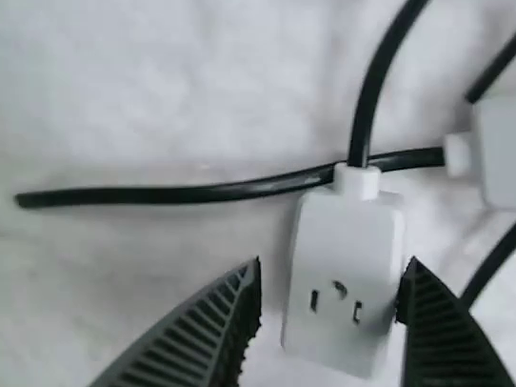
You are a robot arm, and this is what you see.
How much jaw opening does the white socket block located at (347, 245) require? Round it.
3cm
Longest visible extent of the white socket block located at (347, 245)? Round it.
5cm
